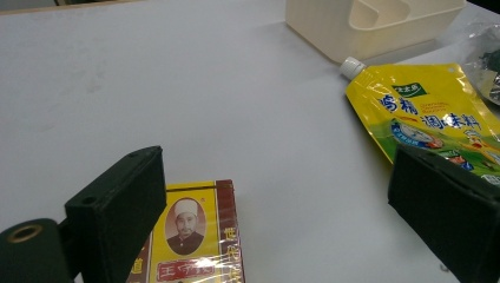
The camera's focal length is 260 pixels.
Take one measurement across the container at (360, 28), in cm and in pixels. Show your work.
Actual span ≈ 20.6 cm
Opposite edges: (296, 31), (442, 31)
Span in pixels = 442 − 296 = 146 px
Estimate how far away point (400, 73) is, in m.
0.290
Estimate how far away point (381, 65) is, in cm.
29.7
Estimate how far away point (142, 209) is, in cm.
7.6
